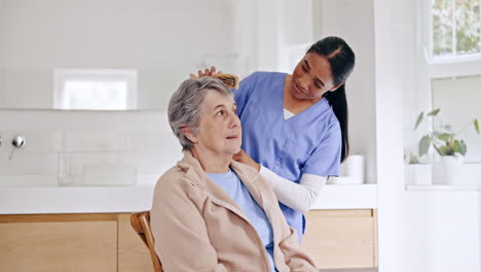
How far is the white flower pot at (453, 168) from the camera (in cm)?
246.5
